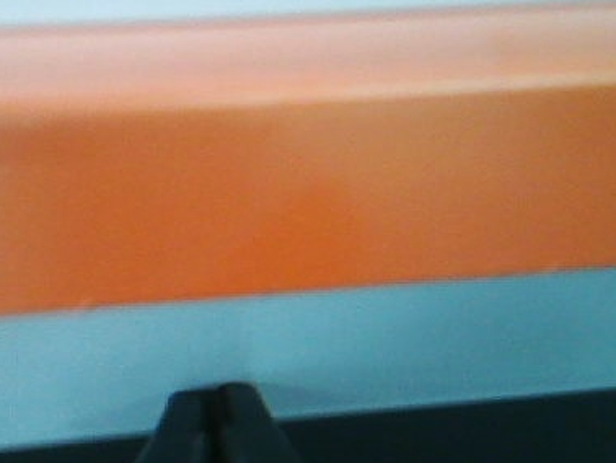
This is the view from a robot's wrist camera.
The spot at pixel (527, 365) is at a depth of twelve centimetres.
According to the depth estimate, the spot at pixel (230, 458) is nine centimetres from the camera.
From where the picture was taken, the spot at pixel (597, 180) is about eight centimetres away.
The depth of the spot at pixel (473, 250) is nine centimetres.
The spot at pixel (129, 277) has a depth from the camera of eight centimetres.
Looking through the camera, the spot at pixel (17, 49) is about eight centimetres away.
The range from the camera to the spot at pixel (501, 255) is nine centimetres.
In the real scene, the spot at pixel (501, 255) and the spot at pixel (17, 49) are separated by five centimetres, point to point.
